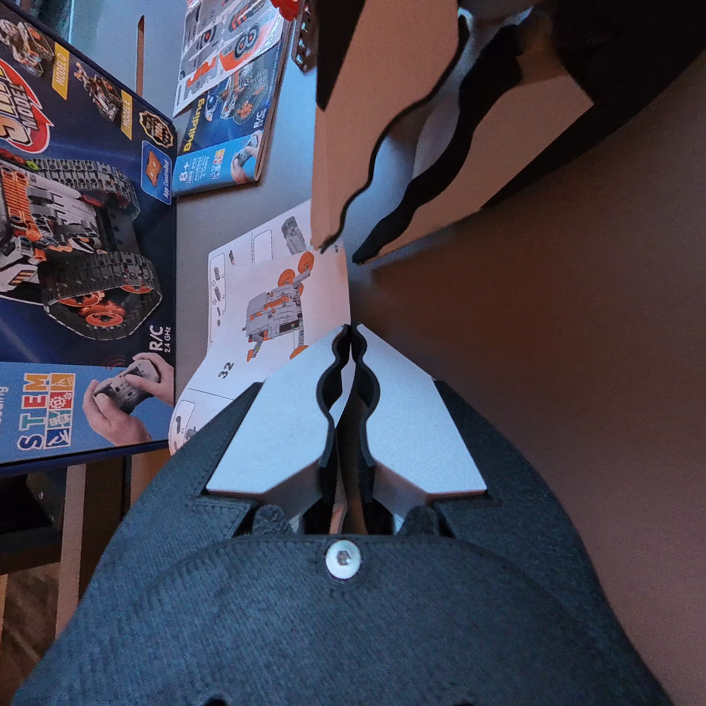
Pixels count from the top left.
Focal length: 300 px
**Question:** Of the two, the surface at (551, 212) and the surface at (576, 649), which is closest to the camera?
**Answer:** The surface at (576, 649)

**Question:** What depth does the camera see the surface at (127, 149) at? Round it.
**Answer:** Approximately 0.26m

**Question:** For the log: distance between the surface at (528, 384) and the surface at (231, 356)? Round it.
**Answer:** Approximately 0.18m

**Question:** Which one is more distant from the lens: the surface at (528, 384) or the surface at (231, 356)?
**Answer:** The surface at (231, 356)

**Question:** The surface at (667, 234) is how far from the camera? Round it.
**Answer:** Approximately 0.10m

